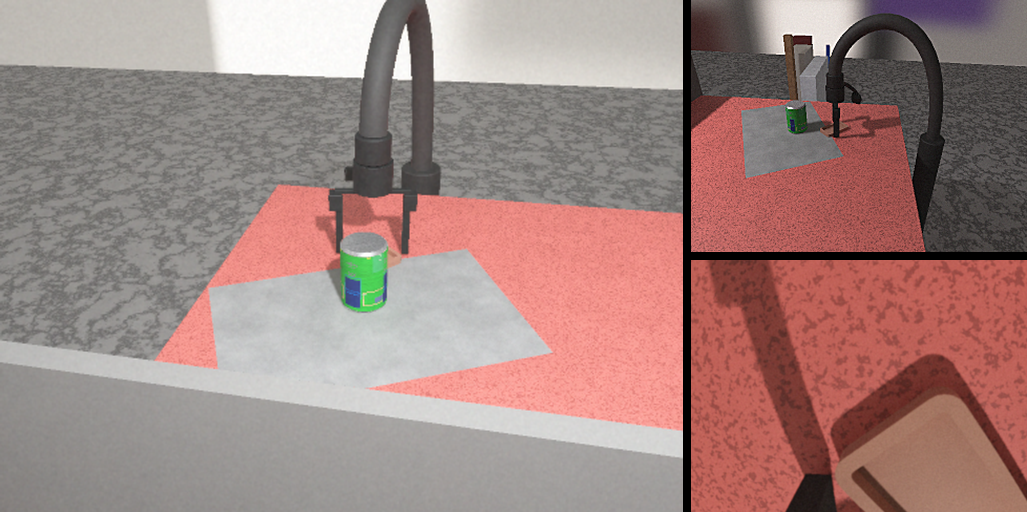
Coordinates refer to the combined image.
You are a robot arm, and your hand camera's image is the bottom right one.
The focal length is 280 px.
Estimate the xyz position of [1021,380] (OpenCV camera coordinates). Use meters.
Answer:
(0.069, -0.003, 0.104)

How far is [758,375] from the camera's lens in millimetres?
120

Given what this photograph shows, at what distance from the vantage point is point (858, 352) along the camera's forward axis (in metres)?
0.111

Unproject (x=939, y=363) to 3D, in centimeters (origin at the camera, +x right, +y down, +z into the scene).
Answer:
(3.2, -0.9, 10.8)

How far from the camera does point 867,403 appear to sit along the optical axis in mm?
116

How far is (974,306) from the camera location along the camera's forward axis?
100 millimetres

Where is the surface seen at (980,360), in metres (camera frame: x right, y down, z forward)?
(0.049, -0.011, 0.105)

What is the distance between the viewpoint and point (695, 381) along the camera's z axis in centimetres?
12.6

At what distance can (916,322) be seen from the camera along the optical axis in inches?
4.15

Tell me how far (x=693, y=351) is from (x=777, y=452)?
6.5 cm

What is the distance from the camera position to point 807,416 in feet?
0.397

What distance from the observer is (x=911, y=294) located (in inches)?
4.06

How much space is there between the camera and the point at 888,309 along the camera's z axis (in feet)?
0.347
